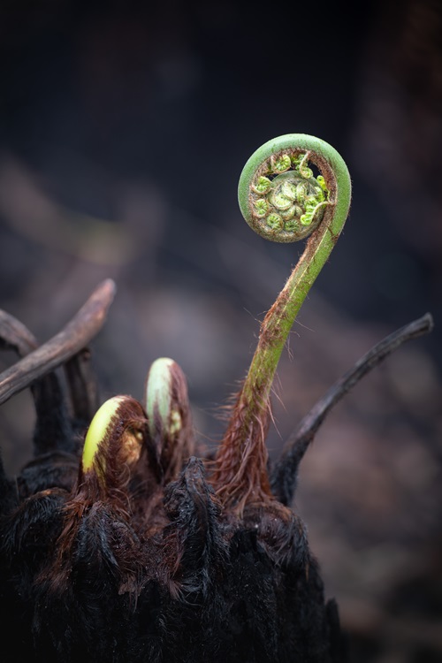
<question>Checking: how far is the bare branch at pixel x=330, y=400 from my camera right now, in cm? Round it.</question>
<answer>52 centimeters</answer>
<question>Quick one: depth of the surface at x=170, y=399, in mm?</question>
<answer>500 millimeters</answer>
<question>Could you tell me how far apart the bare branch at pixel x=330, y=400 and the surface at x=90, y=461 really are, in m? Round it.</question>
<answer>0.13 meters</answer>
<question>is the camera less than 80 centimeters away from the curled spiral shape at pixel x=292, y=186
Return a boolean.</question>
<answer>true</answer>
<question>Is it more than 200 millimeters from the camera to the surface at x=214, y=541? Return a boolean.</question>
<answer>true</answer>
